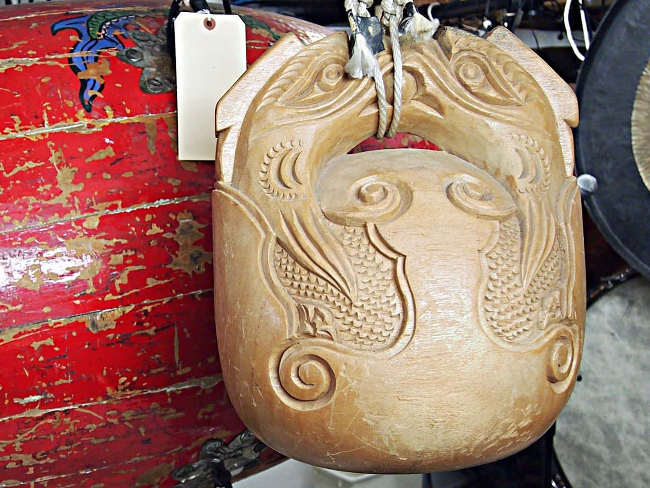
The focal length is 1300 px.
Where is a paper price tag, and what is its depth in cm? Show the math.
Pixel: (205, 75)
Endpoints: (192, 159), (214, 14)
Apparent size = √((214 − 192)² + (159 − 14)²) = 147 px
Physical size ≈ 12.2 cm
Distance from the camera = focal length × physical size ÷ apparent size = 1300 × 12.2 ÷ 147 = 107.9 cm
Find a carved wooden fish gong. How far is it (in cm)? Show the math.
Pixel: (399, 256)
Endpoints: (393, 470), (405, 48)
Apparent size = √((405 − 393)² + (470 − 48)²) = 422 px
Physical size ≈ 30.9 cm
Distance from the camera = focal length × physical size ÷ apparent size = 1300 × 30.9 ÷ 422 = 95.2 cm
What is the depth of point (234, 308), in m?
0.97
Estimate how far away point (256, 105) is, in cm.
97.9
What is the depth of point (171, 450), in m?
1.13
